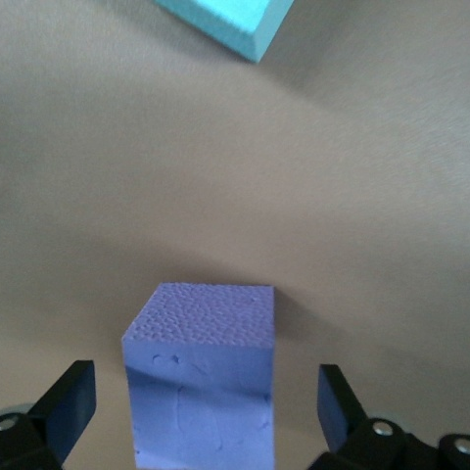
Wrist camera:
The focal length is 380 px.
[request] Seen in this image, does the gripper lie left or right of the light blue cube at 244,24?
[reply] Left.
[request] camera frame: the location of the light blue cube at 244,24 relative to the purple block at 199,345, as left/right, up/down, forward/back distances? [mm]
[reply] Right by 15 millimeters, up by 101 millimeters, back by 29 millimeters.
